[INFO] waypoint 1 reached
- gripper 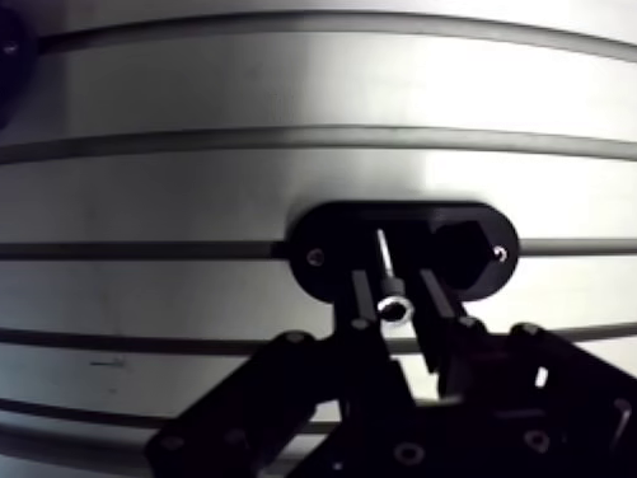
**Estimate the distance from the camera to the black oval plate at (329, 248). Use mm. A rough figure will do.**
approx. 206 millimetres

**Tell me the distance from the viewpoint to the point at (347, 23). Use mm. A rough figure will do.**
approx. 196 millimetres

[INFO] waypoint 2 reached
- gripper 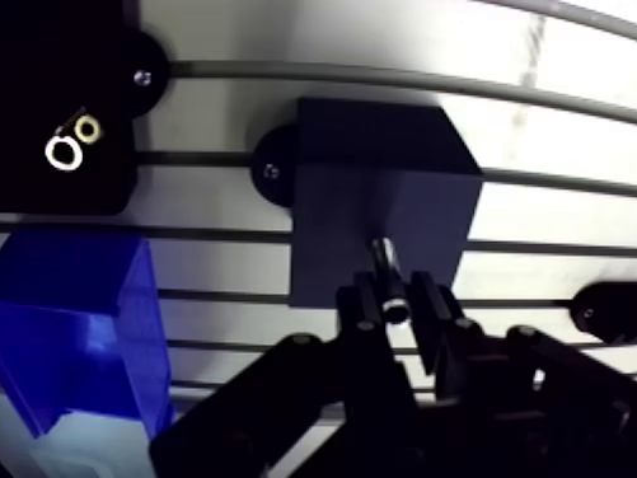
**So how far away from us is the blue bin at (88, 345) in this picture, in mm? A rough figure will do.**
approx. 350 millimetres

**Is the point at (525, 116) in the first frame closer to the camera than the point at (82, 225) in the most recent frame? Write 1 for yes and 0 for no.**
1

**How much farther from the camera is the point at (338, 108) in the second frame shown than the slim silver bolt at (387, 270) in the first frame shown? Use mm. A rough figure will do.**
40 millimetres

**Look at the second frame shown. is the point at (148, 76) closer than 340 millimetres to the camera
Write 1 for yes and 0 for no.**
1

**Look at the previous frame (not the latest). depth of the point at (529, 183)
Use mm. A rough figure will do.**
approx. 211 millimetres

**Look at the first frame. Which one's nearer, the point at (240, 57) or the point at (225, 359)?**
the point at (240, 57)

